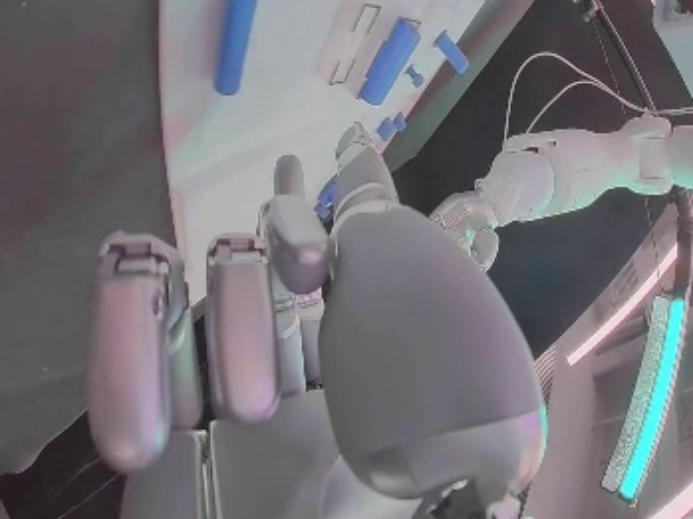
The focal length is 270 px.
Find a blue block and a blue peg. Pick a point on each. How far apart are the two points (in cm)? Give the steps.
Blue block: pixel (390, 58), depth ≈ 18.3 cm
Blue peg: pixel (239, 22), depth ≈ 9.2 cm
Offset in the image plane ≈ 8.3 cm
Depth offset = 18.3 − 9.2 = 9.1 cm
Total distance = √(offset in the image plane² + depth offset²) = √(8.3² + 9.1²) = 12.3 cm
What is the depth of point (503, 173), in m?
0.368
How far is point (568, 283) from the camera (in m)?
0.819
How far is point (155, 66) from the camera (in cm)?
9.3
